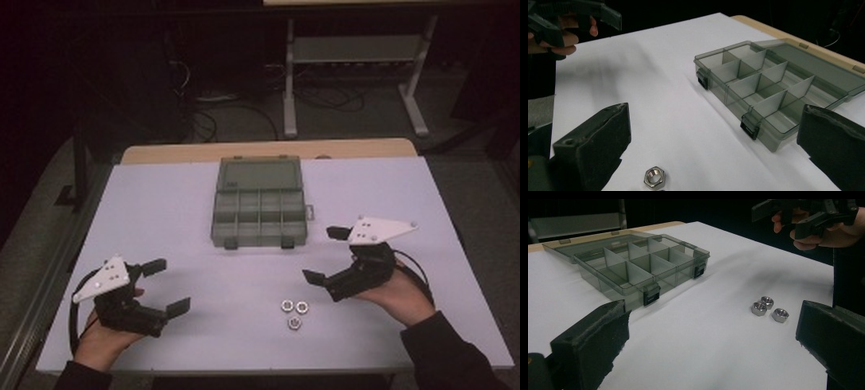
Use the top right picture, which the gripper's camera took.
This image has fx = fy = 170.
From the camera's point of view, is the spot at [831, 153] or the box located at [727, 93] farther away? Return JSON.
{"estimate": "box located at [727, 93]"}

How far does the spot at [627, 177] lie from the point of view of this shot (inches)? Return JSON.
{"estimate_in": 7.7}

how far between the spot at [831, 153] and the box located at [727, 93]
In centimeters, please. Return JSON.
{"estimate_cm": 18.5}

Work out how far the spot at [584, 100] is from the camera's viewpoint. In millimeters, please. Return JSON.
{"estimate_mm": 298}

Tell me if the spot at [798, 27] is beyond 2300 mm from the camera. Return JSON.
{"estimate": false}

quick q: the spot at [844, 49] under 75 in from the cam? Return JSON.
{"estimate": true}

